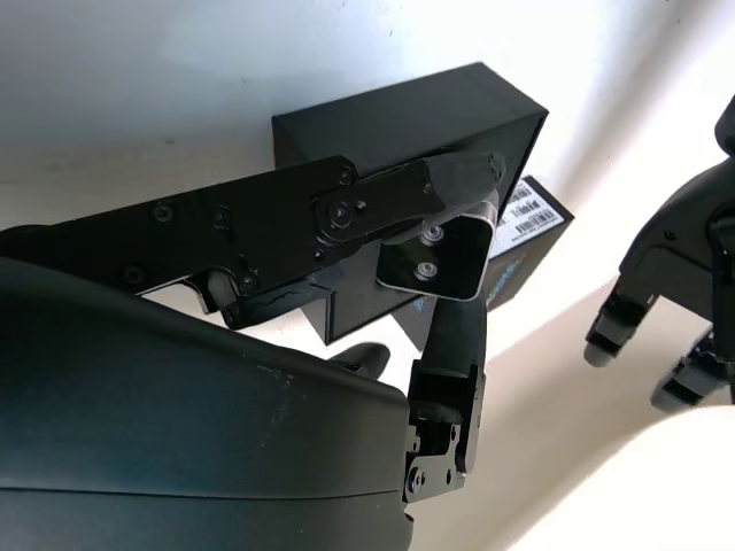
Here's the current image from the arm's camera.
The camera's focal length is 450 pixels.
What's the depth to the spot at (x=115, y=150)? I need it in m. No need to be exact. 0.11 m.
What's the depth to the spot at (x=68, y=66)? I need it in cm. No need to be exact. 9 cm.
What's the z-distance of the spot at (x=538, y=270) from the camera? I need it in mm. 454 mm.
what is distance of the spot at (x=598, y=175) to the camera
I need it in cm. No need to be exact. 34 cm.
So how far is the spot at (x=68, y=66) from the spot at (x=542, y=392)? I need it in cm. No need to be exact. 97 cm.
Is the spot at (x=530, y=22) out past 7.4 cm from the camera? Yep.
